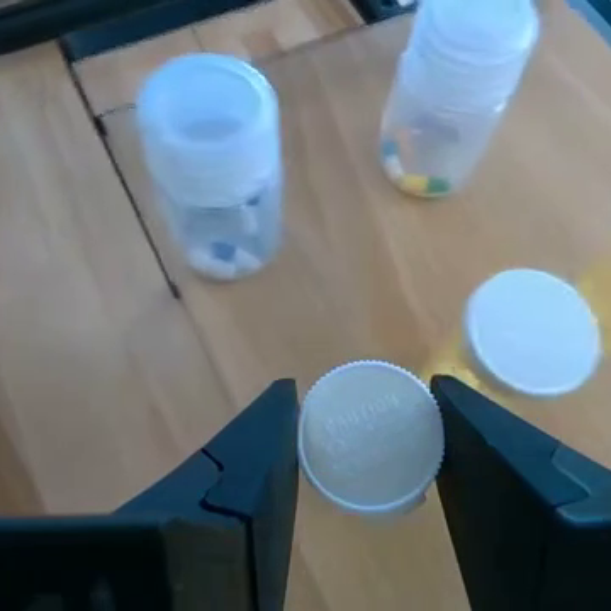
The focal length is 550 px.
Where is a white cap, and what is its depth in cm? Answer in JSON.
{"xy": [370, 438], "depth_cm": 9.4}
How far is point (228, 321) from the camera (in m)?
0.17
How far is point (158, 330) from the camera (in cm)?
31.6
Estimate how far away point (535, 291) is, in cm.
10.9
